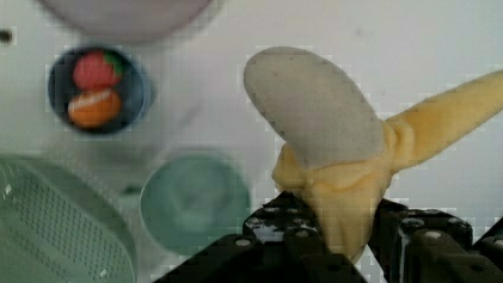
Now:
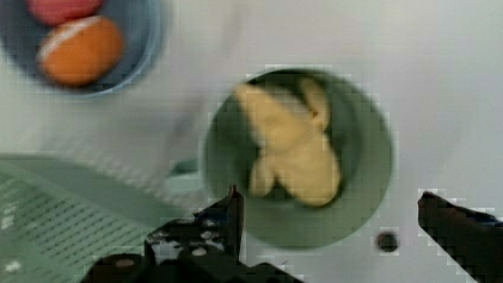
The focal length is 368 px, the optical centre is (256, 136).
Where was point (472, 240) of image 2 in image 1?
on the gripper
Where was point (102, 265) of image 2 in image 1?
on the gripper
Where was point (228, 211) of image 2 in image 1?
on the gripper
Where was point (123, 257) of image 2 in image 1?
on the gripper
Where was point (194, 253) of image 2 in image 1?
on the gripper
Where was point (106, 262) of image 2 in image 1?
on the gripper
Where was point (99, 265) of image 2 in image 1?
on the gripper
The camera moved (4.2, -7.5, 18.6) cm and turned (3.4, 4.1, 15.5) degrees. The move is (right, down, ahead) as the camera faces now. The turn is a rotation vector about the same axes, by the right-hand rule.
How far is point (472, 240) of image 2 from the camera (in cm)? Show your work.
In image 1: it moves with the camera, so can't triangulate
Estimated depth ≈ 13.0 cm
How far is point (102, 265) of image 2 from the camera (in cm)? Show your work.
In image 1: it moves with the camera, so can't triangulate
Estimated depth ≈ 9.5 cm
